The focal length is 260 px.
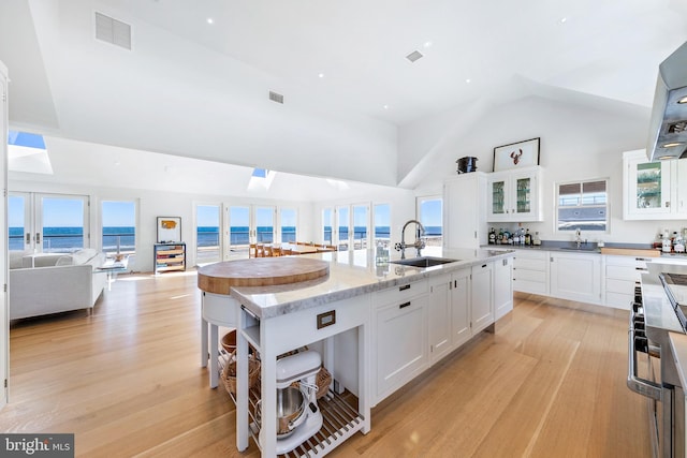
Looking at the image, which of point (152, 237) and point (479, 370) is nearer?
point (479, 370)

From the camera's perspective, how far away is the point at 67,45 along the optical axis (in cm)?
258

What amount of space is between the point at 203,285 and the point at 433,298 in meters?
1.57

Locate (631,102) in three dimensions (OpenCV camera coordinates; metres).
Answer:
(3.54, -1.56, 3.17)

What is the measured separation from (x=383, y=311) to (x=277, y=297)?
685 mm

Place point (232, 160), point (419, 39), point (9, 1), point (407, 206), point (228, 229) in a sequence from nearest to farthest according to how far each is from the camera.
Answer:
point (9, 1), point (419, 39), point (232, 160), point (407, 206), point (228, 229)

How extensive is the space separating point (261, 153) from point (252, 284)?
10.4 ft

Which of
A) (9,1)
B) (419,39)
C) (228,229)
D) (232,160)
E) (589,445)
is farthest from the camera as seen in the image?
(228,229)

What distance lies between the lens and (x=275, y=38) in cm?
299

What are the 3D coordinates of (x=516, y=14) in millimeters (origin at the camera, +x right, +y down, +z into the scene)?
(1795, -2223, 2668)

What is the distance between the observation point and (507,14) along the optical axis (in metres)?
2.67

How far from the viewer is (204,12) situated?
2633mm

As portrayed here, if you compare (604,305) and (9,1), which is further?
(604,305)

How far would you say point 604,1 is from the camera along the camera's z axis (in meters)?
2.49

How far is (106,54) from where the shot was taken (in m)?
2.76

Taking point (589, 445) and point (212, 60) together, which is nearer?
point (589, 445)

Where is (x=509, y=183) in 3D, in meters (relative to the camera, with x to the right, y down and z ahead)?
(2.95, -0.80, 4.58)

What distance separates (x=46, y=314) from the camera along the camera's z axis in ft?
10.9

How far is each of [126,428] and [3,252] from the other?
1334 mm

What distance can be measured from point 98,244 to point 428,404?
786 cm

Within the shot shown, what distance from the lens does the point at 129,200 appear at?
657 cm

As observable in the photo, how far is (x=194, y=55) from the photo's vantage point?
3.14m

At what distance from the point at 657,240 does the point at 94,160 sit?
10.1 m
